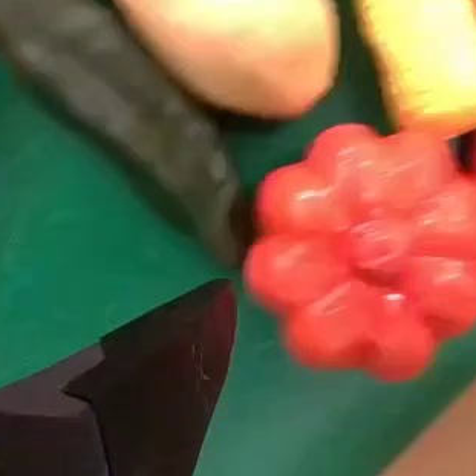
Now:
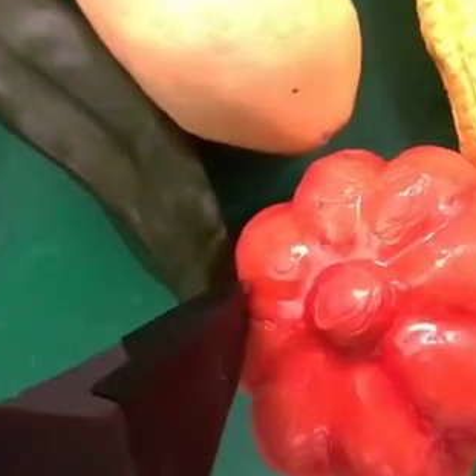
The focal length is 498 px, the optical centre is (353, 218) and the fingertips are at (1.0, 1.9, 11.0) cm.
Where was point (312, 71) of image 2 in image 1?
[305, 49]
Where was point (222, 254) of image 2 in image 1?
[240, 202]
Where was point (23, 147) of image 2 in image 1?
[49, 125]
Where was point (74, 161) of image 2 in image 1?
[113, 125]
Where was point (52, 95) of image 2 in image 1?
[92, 74]
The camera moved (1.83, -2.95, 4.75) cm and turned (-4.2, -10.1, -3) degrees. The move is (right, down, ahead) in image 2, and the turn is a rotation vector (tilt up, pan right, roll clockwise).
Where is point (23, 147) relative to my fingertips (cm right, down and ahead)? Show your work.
In image 1: (49, 125)
Lens distortion: small
With the camera's turn undone = (49, 125) rotated by (4.2, 10.1, 3) degrees = (161, 83)
Disparity in x = 161 - 23 = 138 px
Pixels from centre = 161 - 353 = -192 px
Depth = (focal length * move right - pixels from centre * move ahead) / disparity = (498 * 1.83 - (-192) * 4.75) / 138 = (911.34 - (-912)) / 138 = 1823.34 / 138 = 13.2 cm
Right of the camera ~ -8.9 cm
Down from the camera ~ -1.9 cm
Offset = (right, down, depth) - fingertips = (-8.9, -1.9, 13.2) - (1.0, 1.9, 11.0) = (-9.9, -3.8, 2.2) cm
Between the fingers? no
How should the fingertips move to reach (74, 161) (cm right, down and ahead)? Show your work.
In image 1: (113, 125)
Lens distortion: small
With the camera's turn undone = (113, 125) rotated by (4.2, 10.1, 3) degrees = (216, 84)
Disparity in x = 216 - 74 = 142 px
Pixels from centre = 216 - 353 = -137 px
Depth = (focal length * move right - pixels from centre * move ahead) / disparity = (498 * 1.83 - (-137) * 4.75) / 142 = (911.34 - (-650.75)) / 142 = 1562.09 / 142 = 11.0 cm
Right of the camera = (x - centre x) * depth / focal length = (74 - 353) * 11.0 / 498 = -6.2 cm
Down from the camera = (y - centre y) * depth / focal length = (161 - 218) * 11.0 / 498 = -1.3 cm
Offset = (right, down, depth) - fingertips = (-6.2, -1.3, 11.0) - (1.0, 1.9, 11.0) = (-7.2, -3.2, 0.0) cm
Between the fingers? no
